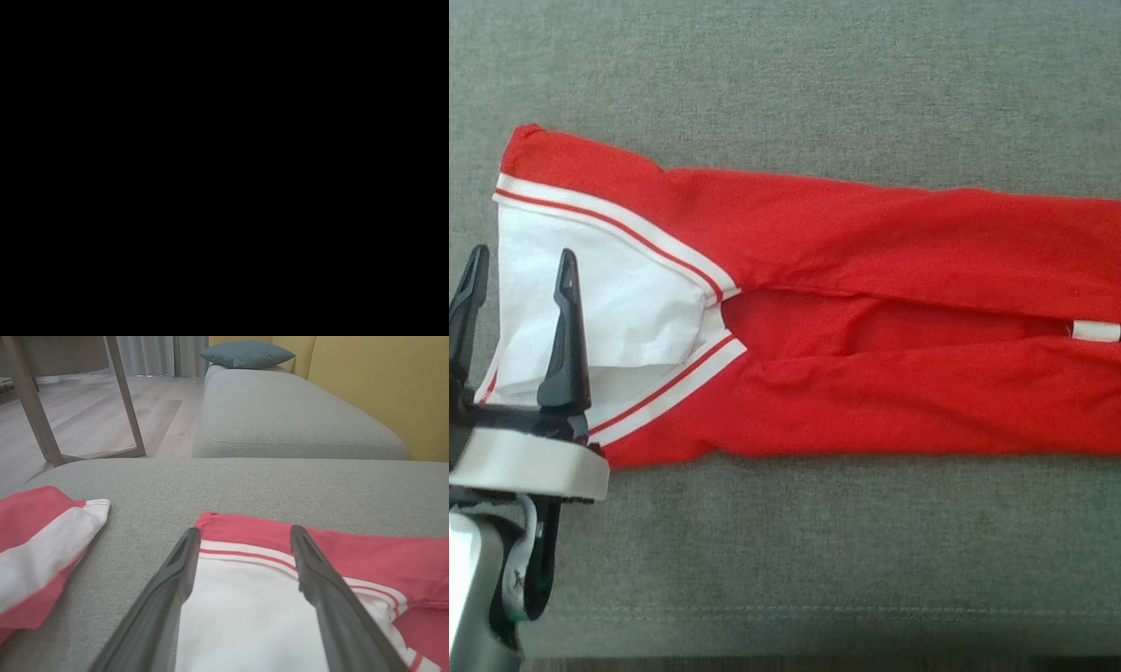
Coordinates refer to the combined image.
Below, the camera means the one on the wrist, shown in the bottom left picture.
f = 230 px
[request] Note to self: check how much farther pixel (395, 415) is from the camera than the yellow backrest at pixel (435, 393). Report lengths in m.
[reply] 0.133 m
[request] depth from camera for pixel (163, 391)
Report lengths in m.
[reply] 2.498 m
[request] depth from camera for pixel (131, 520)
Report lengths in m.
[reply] 0.239 m
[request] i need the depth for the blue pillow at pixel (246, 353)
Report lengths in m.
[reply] 1.424 m
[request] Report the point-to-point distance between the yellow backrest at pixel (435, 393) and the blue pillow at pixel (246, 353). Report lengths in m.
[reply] 1.184 m
